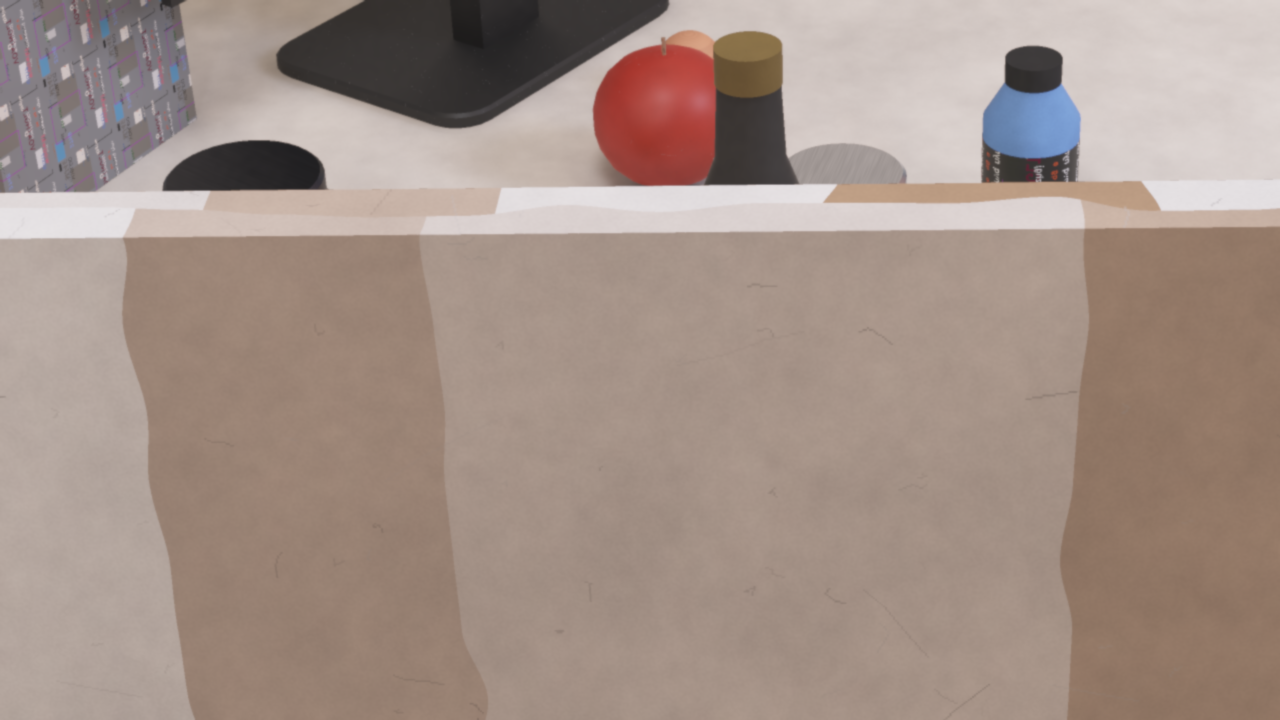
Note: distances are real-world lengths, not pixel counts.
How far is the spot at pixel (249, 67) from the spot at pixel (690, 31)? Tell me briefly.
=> They're about 0.9 ft apart.
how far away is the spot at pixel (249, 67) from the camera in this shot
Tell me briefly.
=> It's about 5.5 ft away.
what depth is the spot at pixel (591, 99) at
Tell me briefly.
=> Around 5.3 ft.
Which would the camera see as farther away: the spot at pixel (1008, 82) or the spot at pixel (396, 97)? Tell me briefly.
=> My answer is the spot at pixel (396, 97).
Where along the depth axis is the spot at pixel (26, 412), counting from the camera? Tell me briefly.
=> That's 1.9 ft.
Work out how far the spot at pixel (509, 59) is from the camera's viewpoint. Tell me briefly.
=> 5.4 ft or so.
